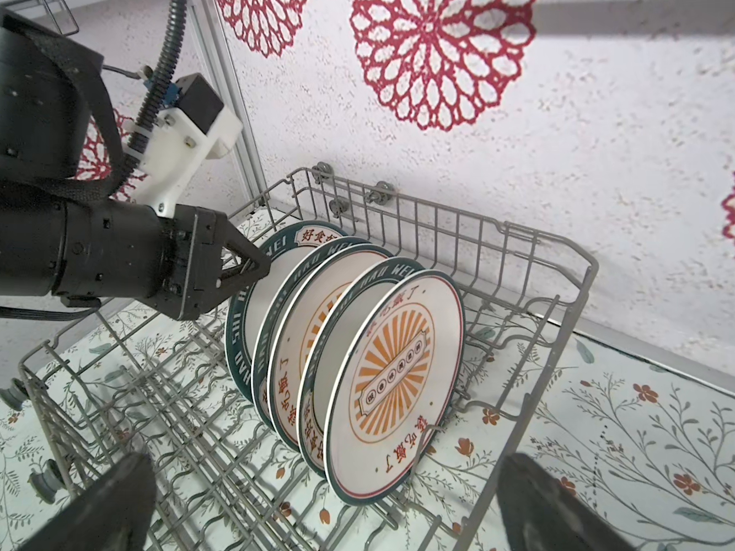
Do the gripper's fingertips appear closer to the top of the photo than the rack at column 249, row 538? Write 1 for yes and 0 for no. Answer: 1.
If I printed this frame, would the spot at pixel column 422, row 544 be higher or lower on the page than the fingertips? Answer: In the frame, the spot at pixel column 422, row 544 appears lower than the fingertips.
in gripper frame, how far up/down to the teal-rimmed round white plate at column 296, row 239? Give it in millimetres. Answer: It's 39 millimetres down in the gripper's frame.
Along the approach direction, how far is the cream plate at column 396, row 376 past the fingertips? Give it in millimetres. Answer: 170 millimetres.
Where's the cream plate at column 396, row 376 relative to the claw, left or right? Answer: Right, judging by the image.
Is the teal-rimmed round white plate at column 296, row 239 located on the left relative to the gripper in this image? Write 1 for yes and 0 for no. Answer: 1
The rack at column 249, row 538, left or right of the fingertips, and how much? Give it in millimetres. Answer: Maybe 64 millimetres to the left.
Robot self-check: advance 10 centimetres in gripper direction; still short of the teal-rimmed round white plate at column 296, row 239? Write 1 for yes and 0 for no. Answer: 1
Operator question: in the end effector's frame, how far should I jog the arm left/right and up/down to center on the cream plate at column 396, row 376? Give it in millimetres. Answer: Shift 59 millimetres to the right and 127 millimetres down.
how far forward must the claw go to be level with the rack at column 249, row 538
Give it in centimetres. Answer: 12.1 centimetres along the approach axis.
